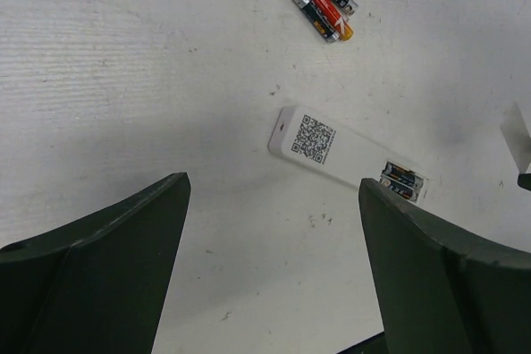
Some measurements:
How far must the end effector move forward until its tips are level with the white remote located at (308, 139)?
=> 67 mm.
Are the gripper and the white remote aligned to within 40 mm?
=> Nope.
